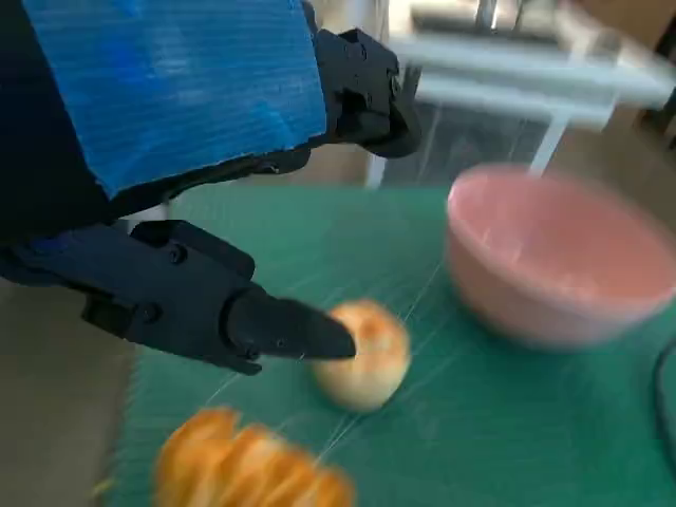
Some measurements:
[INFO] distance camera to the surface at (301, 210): 484 mm
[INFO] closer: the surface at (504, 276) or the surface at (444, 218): The surface at (504, 276)
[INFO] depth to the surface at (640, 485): 290 mm
